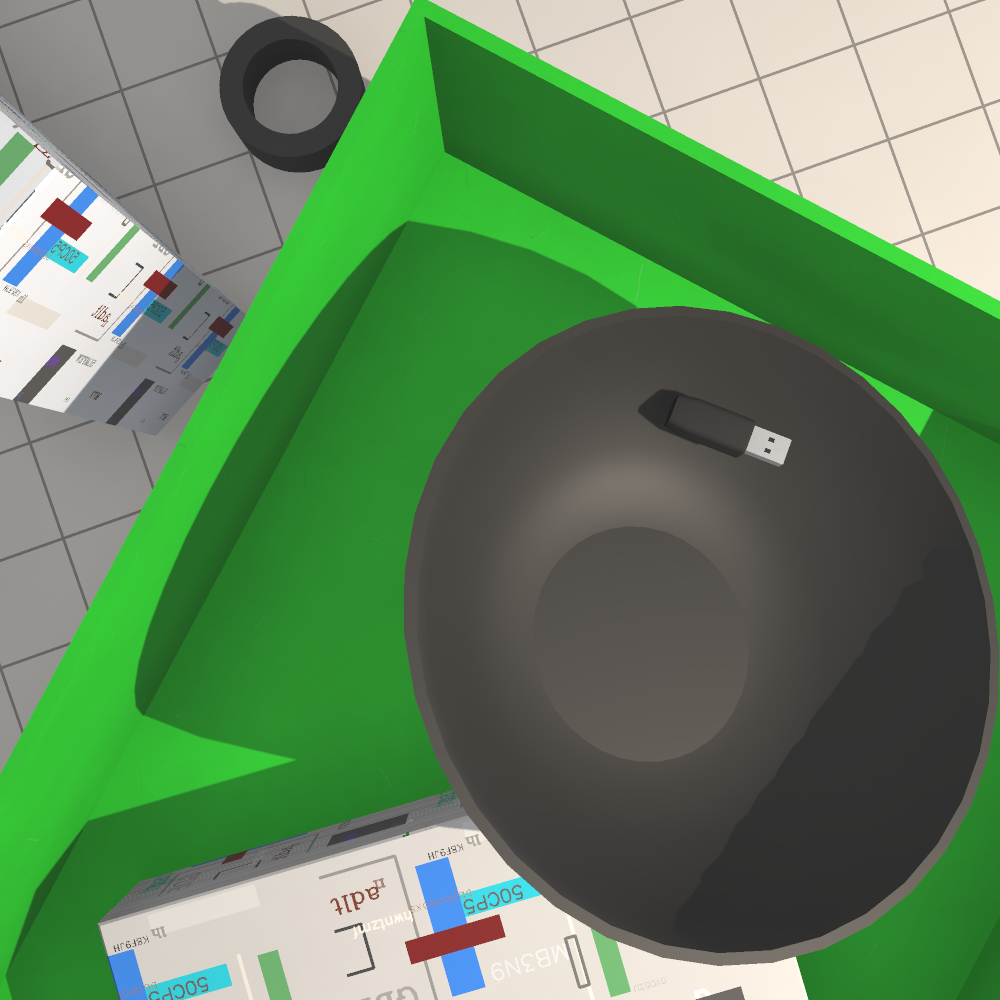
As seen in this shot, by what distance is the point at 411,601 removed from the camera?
0.31m

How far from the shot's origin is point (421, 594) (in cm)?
32.6

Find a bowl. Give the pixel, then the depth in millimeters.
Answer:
(701, 638), 389 millimeters

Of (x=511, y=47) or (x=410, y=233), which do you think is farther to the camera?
(x=410, y=233)

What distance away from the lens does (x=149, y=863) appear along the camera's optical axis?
1.418 ft

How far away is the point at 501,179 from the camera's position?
0.43 m

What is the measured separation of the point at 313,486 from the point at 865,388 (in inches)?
7.32

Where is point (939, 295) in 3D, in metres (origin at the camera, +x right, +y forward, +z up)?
(0.113, 0.324, 0.053)

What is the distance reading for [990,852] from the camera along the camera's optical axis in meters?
0.43

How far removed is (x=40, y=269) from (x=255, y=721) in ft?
0.68

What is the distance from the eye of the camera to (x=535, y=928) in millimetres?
385

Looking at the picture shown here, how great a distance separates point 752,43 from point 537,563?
0.672 feet

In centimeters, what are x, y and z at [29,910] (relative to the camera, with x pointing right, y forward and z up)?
(-15.5, 41.5, -13.5)

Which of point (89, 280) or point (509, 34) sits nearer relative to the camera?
point (89, 280)

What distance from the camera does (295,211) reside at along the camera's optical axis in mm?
439

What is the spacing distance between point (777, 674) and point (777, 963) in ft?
0.29

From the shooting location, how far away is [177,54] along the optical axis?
44.0cm

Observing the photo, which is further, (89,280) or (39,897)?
(39,897)
